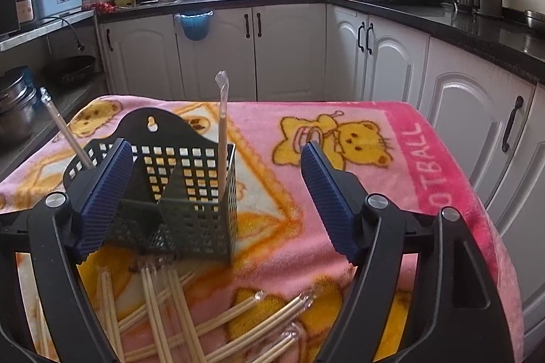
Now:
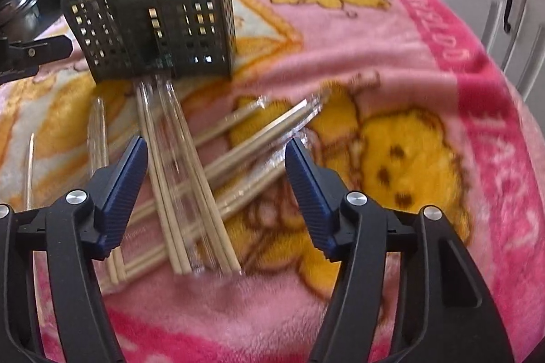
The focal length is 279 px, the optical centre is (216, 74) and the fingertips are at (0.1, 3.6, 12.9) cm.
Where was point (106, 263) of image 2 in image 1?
out of view
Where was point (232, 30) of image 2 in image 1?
[234, 206]
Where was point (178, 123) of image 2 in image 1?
[181, 311]
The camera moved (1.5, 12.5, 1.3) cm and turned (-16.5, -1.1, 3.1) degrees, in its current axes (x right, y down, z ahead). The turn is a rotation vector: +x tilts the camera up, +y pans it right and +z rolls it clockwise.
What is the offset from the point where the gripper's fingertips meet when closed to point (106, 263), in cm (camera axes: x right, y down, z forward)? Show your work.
In image 1: out of view, so can't triangulate
Depth ≈ 13.9 cm
Right of the camera ≈ -7.1 cm
Down from the camera ≈ 12.3 cm
Offset = (right, down, depth) - fingertips = (-7.1, 12.3, 13.9) - (0.1, 3.6, 12.9) = (-7.2, 8.7, 1.0) cm
Between the fingers? no
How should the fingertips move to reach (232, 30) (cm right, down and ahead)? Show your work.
In image 1: (234, 206)
Lens distortion: too large to triangulate
Depth ≈ 31.7 cm
Right of the camera = (x - centre x) × depth / focal length = (232 - 216) × 31.7 / 279 = 1.8 cm
Down from the camera = (y - centre y) × depth / focal length = (30 - 74) × 31.7 / 279 = -5.0 cm
Offset = (right, down, depth) - fingertips = (1.8, -5.0, 31.7) - (0.1, 3.6, 12.9) = (1.7, -8.6, 18.8) cm
Between the fingers? no
